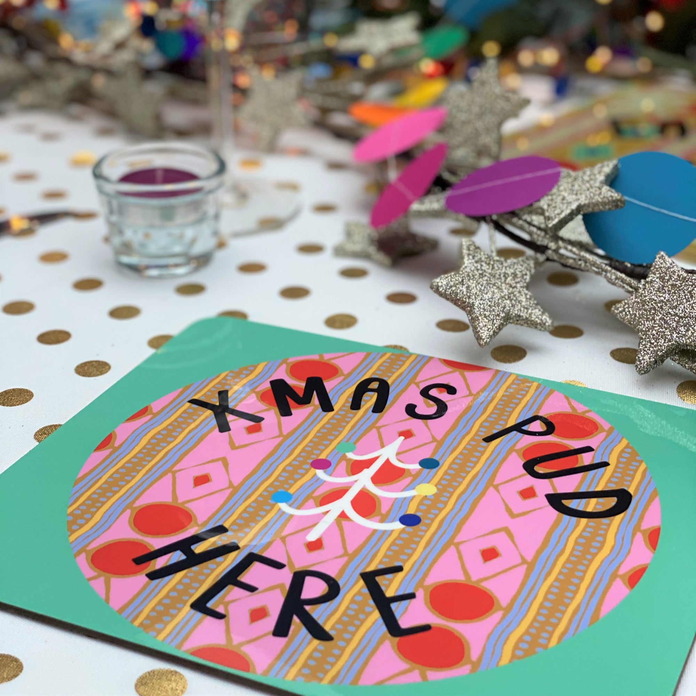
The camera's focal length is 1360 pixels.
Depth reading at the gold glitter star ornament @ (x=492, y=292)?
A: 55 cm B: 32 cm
A

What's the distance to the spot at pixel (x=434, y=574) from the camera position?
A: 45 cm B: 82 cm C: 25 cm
A

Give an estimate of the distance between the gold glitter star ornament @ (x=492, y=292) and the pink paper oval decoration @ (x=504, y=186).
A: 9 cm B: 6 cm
B

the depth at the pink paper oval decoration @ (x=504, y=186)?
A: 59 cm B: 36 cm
A

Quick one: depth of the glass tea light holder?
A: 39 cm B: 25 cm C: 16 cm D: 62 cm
D

